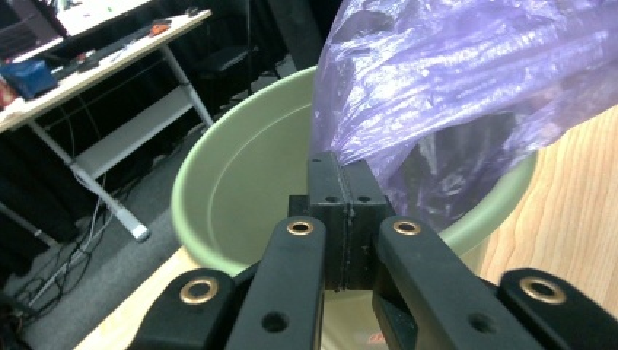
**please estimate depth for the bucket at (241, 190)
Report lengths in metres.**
Its depth is about 0.262 m.

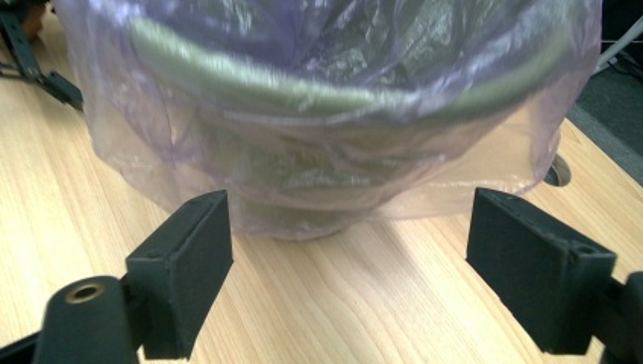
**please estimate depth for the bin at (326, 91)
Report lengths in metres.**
Its depth is about 0.094 m.

